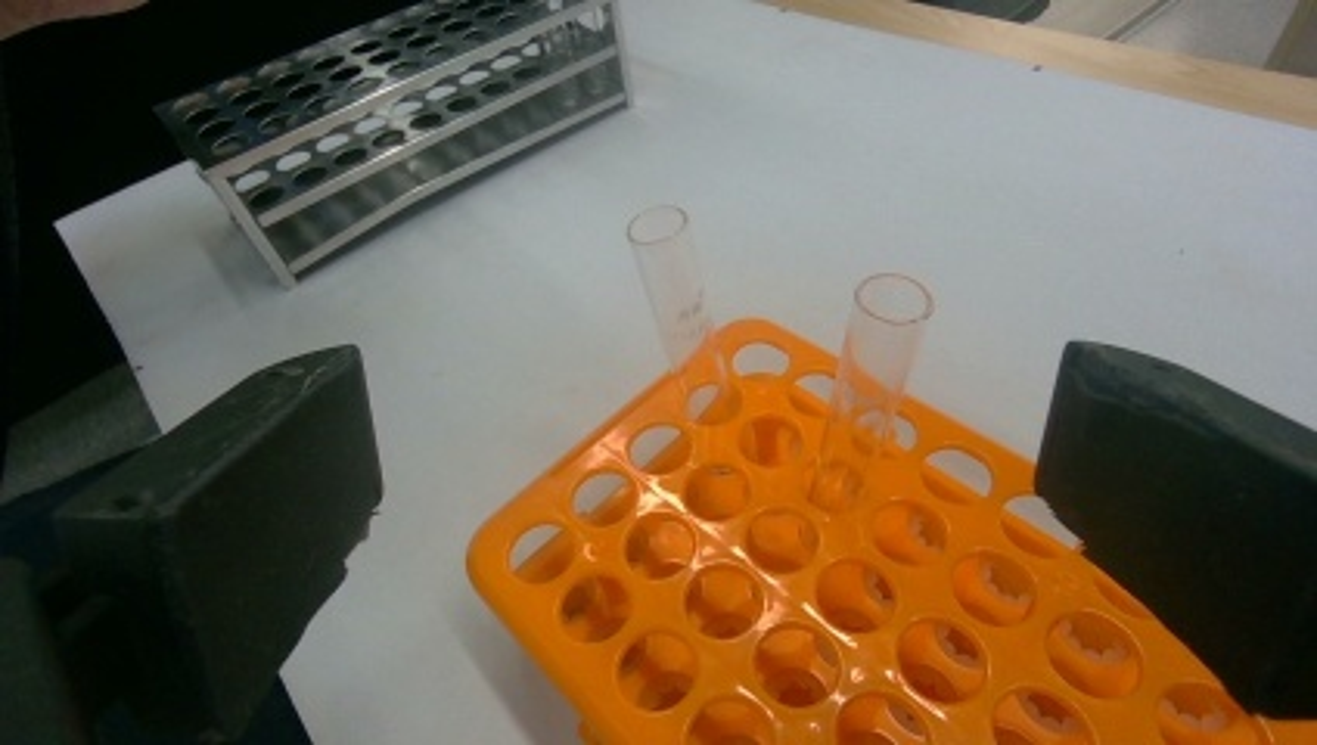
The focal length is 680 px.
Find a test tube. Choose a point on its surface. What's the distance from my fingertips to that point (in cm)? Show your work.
Where the fingertips would meet: pixel (710, 411), depth ~ 11.2 cm
Test tube: pixel (660, 225), depth ~ 15.9 cm
Forward = object depth - fingertip depth = 15.9 - 11.2 = 4.7 cm
Right of the fingertips ~ -0.8 cm
Down from the fingertips ~ -4.1 cm
Total distance = sqrt(forward**2 + right**2 + down**2) = sqrt(4.7**2 + (-0.8)**2 + (-4.1)**2) = 6.3 cm
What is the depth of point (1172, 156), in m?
0.334
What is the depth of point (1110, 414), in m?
0.074
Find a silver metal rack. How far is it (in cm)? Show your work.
Pixel: (445, 100)
Edge pixels: (219, 197), (618, 40)
Size in the image = sqrt((618 - 219)**2 + (197 - 40)**2) = 429 px
Physical size ~ 23.8 cm
Depth = focal length * physical size / size in the image = 680 * 23.8 / 429 = 37.7 cm
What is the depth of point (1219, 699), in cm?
13.8
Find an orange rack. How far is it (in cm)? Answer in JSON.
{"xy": [728, 613], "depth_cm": 16.6}
